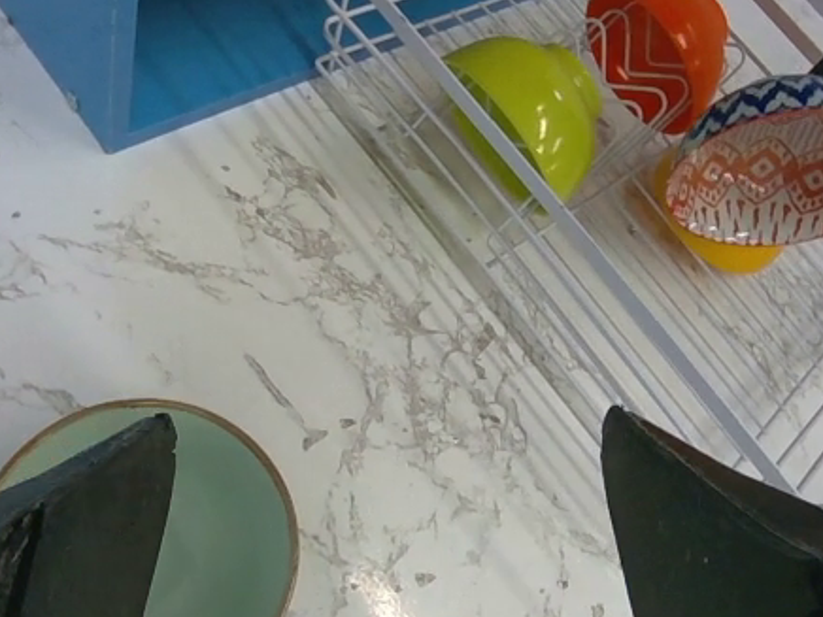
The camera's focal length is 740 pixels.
Prompt: The red-orange bowl at (657, 46) stays where it is. Does the pale mint bowl at (206, 565) need to move up or down in the image to get there?
Response: up

Prompt: Toward the pale mint bowl at (206, 565): must the red-orange bowl at (657, 46) shift left or right in the frame?
Response: left

Prompt: Depth check: is the pale mint bowl at (206, 565) closer to or farther from the camera than the red-orange bowl at (657, 46) is? Answer closer or farther.
Response: closer

